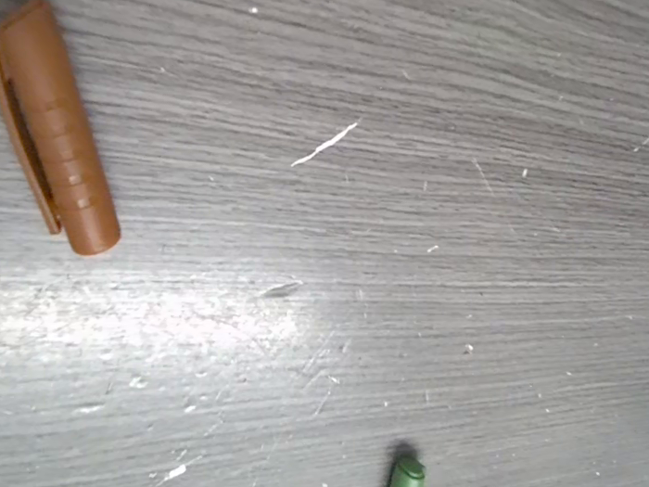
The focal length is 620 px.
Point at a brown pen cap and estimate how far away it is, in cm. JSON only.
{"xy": [25, 47], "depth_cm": 13.3}
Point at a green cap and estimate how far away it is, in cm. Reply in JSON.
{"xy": [409, 472], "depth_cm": 25.2}
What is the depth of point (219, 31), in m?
0.16
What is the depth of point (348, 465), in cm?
24.8
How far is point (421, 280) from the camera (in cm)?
22.5
